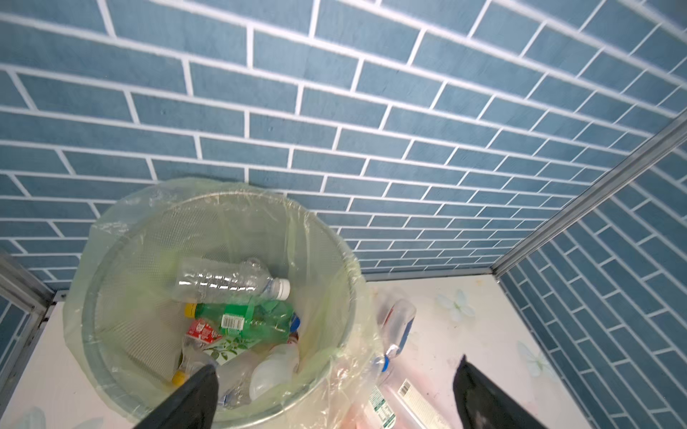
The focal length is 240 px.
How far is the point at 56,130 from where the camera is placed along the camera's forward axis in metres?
0.279

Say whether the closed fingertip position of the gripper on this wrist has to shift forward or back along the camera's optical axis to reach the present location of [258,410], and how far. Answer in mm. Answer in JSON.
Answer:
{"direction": "forward", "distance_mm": 106}

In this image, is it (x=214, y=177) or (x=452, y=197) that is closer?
(x=214, y=177)

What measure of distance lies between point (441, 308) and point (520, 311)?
0.353 metres

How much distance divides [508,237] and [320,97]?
71.4 cm

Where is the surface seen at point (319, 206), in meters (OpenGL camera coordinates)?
(-0.030, 0.049, -0.463)

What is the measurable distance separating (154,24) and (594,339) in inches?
40.92

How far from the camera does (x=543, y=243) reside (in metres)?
0.736

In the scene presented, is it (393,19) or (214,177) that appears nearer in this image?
(393,19)

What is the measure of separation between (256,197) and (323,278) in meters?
0.148

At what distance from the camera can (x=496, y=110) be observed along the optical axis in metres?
0.382

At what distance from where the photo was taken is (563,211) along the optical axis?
2.205 ft

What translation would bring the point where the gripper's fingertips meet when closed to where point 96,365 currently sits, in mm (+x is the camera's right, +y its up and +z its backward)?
(-187, -45, -95)

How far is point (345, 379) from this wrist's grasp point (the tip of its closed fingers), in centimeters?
15.3

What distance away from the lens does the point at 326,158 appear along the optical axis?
0.385 m

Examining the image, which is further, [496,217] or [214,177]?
[496,217]

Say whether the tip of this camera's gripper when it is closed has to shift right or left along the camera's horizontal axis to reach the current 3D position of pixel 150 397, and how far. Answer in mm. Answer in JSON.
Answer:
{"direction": "left", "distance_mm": 147}

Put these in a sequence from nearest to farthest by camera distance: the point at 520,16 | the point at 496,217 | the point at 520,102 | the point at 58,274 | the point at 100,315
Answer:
the point at 100,315 → the point at 520,16 → the point at 520,102 → the point at 58,274 → the point at 496,217

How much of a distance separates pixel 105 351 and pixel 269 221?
0.731 feet

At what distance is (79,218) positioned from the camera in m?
0.371

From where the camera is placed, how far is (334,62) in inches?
11.30

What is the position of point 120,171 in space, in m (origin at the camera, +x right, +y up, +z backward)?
(-0.295, 0.082, -0.332)

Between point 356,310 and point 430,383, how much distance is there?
40.6cm

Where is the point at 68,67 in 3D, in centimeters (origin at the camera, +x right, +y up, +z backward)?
(-26.6, 15.8, -24.2)

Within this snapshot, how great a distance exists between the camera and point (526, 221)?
2.216ft

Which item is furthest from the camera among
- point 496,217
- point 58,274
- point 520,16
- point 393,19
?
point 496,217

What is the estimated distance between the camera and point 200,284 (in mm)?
343
